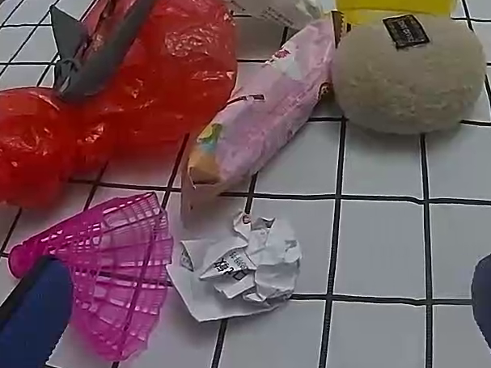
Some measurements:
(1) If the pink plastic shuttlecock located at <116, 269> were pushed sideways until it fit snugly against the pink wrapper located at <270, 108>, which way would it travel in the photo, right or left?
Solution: right
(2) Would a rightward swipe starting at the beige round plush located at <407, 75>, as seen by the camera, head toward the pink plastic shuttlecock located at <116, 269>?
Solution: no
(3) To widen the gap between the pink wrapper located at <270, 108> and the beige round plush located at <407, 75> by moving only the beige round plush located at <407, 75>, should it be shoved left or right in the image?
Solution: right
